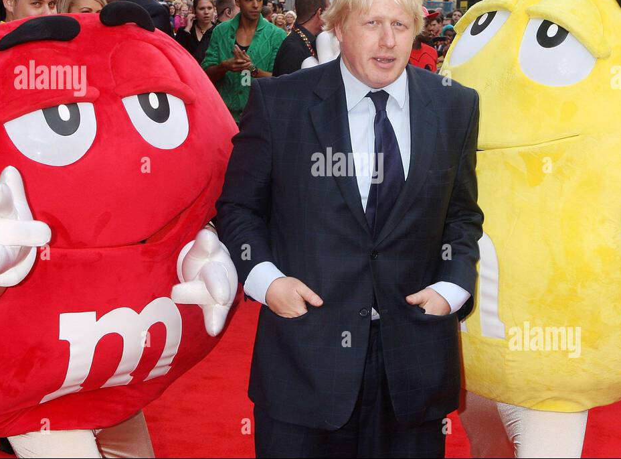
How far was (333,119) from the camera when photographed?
2.39 meters

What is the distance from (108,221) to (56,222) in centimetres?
13

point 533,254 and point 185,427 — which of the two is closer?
point 533,254

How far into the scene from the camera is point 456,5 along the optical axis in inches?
1107

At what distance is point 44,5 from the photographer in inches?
162

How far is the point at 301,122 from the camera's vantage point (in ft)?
7.82

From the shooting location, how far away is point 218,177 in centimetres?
283

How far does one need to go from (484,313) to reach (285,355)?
719mm

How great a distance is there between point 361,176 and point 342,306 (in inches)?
12.5

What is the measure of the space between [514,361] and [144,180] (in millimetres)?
1170

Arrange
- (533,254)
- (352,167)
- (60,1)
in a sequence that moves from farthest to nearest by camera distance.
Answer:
(60,1), (533,254), (352,167)

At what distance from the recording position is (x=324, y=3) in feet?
23.2

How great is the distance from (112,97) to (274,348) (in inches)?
32.8

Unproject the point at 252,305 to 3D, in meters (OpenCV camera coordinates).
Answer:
(-0.42, 0.56, 7.25)

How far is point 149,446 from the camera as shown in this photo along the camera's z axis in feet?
10.5

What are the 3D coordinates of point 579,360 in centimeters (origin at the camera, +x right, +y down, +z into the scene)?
(77, 38, 282)

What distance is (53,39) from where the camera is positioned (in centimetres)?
271

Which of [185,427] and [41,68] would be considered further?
[185,427]

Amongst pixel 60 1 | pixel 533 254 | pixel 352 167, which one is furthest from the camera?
pixel 60 1

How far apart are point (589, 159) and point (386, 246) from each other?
2.50 ft

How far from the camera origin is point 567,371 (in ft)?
9.26

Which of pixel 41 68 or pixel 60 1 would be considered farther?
pixel 60 1

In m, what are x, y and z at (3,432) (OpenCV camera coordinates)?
(-0.84, 0.56, 2.75)
